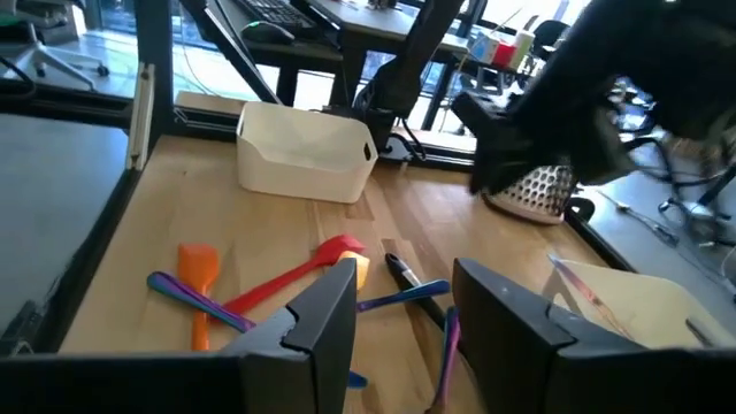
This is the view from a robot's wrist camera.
1. Which is farther out, the spot at <280, 67> or the white bin at <305, 152>? Answer in a sentence.
The spot at <280, 67> is more distant.
2. Can you tell me whether the spot at <201, 105> or the spot at <412, 377> is closer to the camera? Answer in a sentence.
It's the spot at <412, 377>.
3. Depth-wise, the spot at <311, 139> or the spot at <93, 276>: which comes first? Answer in a sentence.
It's the spot at <93, 276>.
4. Find the distance between the spot at <326, 305> and the camera. Use centimeters. Tell me briefly.
About 7.3cm.
5. How far away does the spot at <577, 301> sit from the point where this was shot? Use centimeters. Tell me briefly.
Estimated at 39.7cm.
